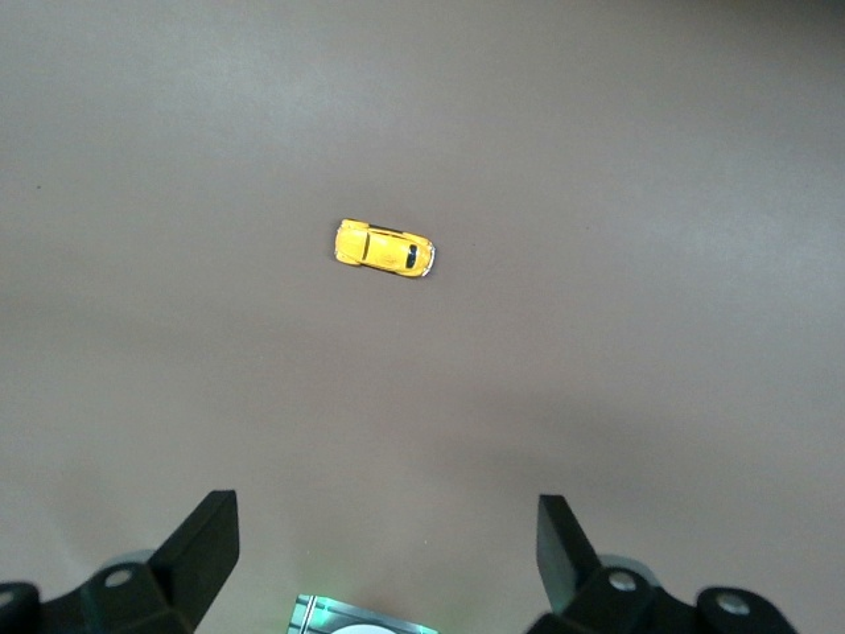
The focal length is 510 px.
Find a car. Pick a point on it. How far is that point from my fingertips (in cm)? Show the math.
Where the fingertips would meet: pixel (392, 505), depth ~ 16.4 cm
Car: pixel (383, 250), depth ~ 54.5 cm
Ahead = object depth - fingertip depth = 54.5 - 16.4 = 38.1 cm
Right of the fingertips ~ -3.4 cm
Down from the fingertips ~ -13.3 cm
Distance = sqrt(ahead**2 + right**2 + down**2) = sqrt(38.1**2 + (-3.4)**2 + (-13.3)**2) = 40.5 cm
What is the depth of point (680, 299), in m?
0.58
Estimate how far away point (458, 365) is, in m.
0.60
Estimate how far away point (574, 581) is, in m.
0.11
